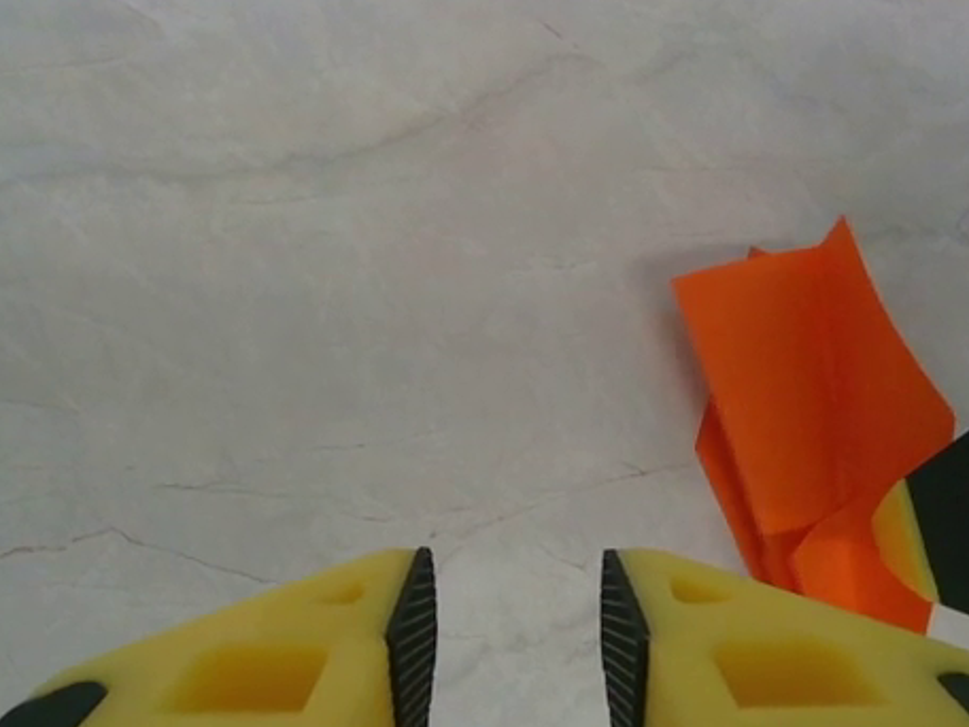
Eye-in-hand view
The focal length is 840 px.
the paper plane seen at column 810, row 381 left or right of hand ... Right
end effector to the paper plane seen at column 810, row 381 axial ... 7.5 inches
